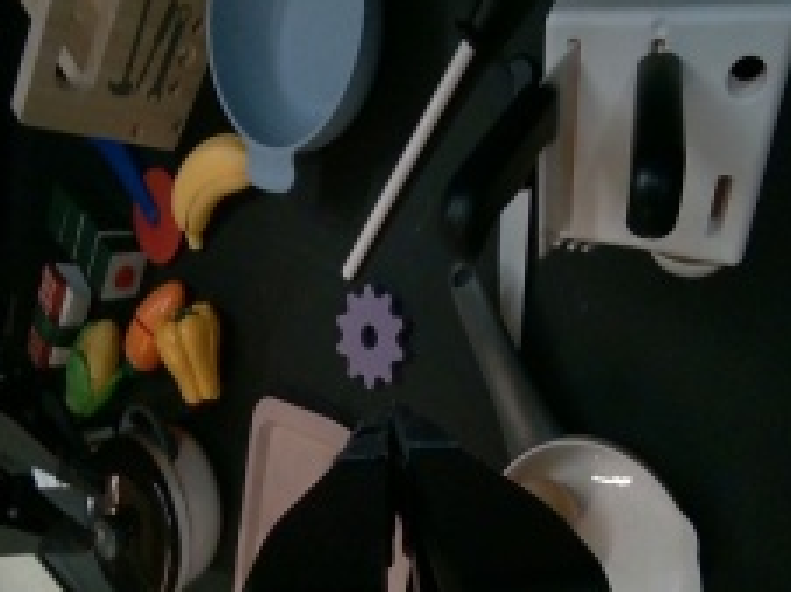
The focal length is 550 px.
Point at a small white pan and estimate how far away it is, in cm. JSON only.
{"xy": [600, 537], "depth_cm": 31.4}
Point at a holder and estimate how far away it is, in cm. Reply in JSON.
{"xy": [694, 96], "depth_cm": 16.7}
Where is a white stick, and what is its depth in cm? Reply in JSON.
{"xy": [428, 124], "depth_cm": 32.8}
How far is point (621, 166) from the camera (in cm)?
18.8
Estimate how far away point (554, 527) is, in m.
0.085
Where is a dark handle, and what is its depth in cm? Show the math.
Location: (652, 145)
Endpoints: (652, 237), (665, 52)
Size in the image = sqrt((665 - 652)^2 + (237 - 52)^2) = 185 px
Real size: about 5.0 cm
Distance = focal length * real size / size in the image = 550 * 5.0 / 185 = 14.9 cm
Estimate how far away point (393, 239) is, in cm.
36.0
